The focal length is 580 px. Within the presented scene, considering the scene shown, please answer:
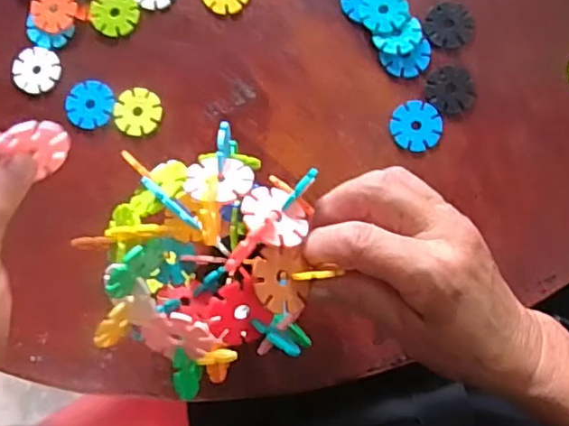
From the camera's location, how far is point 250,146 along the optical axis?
14.70 inches

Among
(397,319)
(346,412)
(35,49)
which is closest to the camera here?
(397,319)

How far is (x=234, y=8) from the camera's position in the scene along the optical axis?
38.5 centimetres

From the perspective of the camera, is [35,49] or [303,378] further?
[35,49]

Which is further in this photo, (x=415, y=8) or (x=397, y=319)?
(x=415, y=8)

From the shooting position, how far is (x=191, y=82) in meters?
0.383

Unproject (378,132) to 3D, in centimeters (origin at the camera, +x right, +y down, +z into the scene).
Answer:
(6.1, -5.2, 36.4)

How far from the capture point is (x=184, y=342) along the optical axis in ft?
0.871

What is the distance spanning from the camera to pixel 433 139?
358 millimetres

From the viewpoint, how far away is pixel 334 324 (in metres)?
0.347

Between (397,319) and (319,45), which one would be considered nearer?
(397,319)

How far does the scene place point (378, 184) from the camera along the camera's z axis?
262 mm

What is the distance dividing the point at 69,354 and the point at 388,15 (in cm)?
29.5

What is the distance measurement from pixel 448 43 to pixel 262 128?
132mm

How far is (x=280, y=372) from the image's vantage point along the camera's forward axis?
1.162ft

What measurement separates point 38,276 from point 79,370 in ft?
0.219

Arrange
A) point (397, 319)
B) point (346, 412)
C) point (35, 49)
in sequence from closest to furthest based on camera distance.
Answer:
point (397, 319) → point (346, 412) → point (35, 49)

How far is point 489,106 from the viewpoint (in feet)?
1.163

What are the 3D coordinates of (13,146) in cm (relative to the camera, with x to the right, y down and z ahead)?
(-10.8, -2.7, 23.5)

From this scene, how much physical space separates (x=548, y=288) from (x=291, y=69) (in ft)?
0.693

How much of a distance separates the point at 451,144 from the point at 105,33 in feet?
0.789

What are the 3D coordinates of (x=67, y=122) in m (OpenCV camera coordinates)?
(-0.143, -0.061, 0.388)
